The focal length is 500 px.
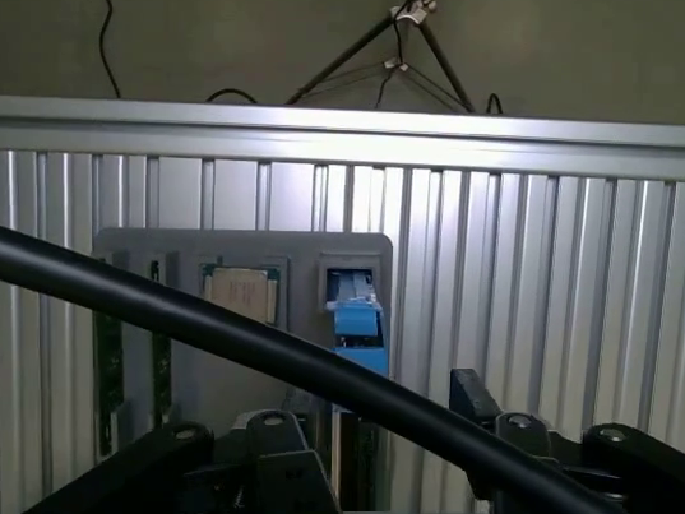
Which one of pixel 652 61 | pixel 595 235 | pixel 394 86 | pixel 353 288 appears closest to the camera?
pixel 353 288

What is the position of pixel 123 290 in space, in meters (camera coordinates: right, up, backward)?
(-0.031, -0.005, -0.071)

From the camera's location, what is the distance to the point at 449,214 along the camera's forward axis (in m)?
0.348

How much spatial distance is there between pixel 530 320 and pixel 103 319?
29.1 cm

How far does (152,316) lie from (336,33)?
118.7 cm

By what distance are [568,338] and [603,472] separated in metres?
0.275

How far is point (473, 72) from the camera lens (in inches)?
45.50

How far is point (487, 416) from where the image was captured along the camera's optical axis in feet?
0.397

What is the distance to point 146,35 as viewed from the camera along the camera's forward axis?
3.801 ft

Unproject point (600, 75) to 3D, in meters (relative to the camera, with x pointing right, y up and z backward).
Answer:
(0.601, 0.423, -1.152)

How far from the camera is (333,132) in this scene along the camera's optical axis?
0.346 meters

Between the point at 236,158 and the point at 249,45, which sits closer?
the point at 236,158

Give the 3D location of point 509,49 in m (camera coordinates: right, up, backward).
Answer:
(0.389, 0.484, -1.152)

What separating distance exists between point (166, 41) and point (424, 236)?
3.452ft

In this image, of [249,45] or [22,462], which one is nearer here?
[22,462]

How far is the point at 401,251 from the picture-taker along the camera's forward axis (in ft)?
1.154

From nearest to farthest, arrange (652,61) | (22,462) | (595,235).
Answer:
1. (595,235)
2. (22,462)
3. (652,61)

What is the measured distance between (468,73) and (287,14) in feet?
1.442

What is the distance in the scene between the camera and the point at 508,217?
13.68 inches

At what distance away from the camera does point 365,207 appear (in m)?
0.349

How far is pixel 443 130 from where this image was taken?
0.343 m

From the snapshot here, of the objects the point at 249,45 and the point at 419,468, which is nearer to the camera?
the point at 419,468

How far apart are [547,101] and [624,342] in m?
0.950
